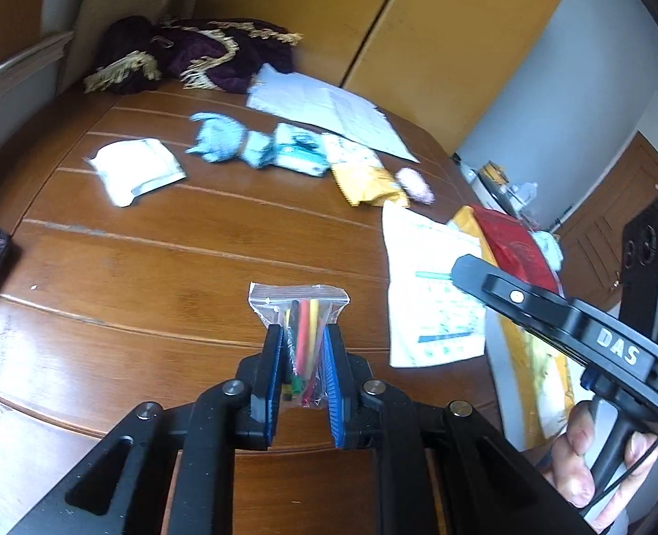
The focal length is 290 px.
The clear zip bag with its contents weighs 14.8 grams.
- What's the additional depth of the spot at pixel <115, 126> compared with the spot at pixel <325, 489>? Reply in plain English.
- The additional distance from the camera to the spot at pixel <115, 126>, beyond the spot at pixel <325, 489>, is 8.1 cm.
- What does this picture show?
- A black gripper with blue-lined jaws is positioned around a clear zip bag of colourful sticks on a wooden table, with assorted packets and bundles behind it.
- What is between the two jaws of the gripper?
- A clear zip bag of colourful sticks
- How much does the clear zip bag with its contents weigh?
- It weighs 14.8 grams.
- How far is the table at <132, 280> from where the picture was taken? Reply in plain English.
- The range from the camera to the table at <132, 280> is 14.7 cm.
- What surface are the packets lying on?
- They are lying on a brown wooden table with grooves between its planks.
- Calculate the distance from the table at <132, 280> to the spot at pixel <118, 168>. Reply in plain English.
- The table at <132, 280> and the spot at pixel <118, 168> sit about 10.7 cm from each other.
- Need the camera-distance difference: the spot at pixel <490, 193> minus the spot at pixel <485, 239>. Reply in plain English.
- The depth gap between the spot at pixel <485, 239> and the farther spot at pixel <490, 193> is 80.2 cm.
